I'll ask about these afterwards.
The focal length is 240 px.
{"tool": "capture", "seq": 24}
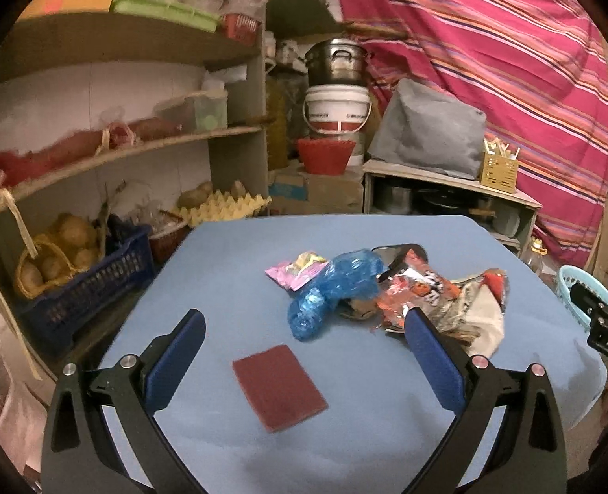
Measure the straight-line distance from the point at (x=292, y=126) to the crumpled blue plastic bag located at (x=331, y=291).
103.8 centimetres
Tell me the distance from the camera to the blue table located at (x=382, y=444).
14.8 centimetres
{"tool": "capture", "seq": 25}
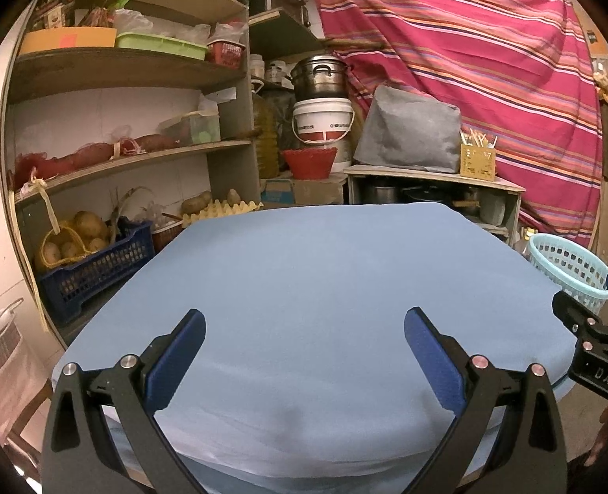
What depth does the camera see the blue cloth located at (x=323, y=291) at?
30.9 centimetres
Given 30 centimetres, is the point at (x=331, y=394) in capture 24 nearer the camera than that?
yes
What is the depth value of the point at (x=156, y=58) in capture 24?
47.5 centimetres
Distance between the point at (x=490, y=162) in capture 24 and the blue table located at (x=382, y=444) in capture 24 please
95.7 centimetres
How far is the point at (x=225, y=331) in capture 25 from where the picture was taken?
24.9 centimetres
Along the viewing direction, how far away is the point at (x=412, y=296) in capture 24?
23.0 centimetres
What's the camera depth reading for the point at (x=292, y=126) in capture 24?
107.6 centimetres
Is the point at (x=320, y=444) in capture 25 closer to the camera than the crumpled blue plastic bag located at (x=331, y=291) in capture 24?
yes
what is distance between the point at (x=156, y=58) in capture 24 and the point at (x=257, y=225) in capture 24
64.9 centimetres
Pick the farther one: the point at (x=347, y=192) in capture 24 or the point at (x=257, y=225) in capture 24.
the point at (x=347, y=192) in capture 24
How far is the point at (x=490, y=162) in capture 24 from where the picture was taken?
67.4 centimetres
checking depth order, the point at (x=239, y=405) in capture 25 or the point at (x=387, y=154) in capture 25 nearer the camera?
the point at (x=239, y=405) in capture 25
